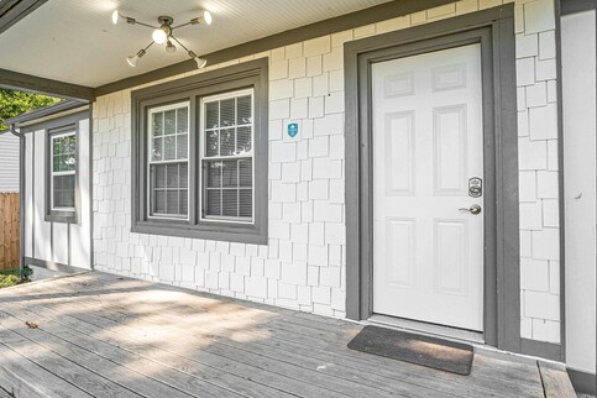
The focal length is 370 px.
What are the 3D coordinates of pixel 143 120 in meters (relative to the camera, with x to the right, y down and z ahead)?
(-1.92, -0.97, 4.46)

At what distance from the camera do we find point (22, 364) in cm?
223

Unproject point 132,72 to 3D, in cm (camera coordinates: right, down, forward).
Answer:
(-200, -153, 432)

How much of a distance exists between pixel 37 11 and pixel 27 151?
15.3 feet

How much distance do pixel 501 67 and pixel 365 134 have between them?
3.23 ft

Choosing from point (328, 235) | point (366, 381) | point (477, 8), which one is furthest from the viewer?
point (328, 235)

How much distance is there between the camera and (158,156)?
444 cm

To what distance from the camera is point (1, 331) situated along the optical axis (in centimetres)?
273

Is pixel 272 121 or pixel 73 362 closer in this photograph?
pixel 73 362

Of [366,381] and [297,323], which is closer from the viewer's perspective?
[366,381]

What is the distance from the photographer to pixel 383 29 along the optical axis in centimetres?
293

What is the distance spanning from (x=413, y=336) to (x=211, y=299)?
1.91 metres

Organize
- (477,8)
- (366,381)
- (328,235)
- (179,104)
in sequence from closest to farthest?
(366,381), (477,8), (328,235), (179,104)

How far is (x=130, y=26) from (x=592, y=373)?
4.26 metres

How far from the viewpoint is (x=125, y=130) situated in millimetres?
4600

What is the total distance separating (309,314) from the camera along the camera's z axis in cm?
325

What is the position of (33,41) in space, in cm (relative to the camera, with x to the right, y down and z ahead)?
(-249, -148, 329)

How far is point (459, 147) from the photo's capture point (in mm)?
2768

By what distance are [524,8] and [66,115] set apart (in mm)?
5845

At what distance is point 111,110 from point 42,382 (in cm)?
367

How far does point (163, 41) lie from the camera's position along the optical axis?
10.3ft

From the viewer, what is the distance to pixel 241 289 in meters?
3.65

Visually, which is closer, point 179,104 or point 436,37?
point 436,37
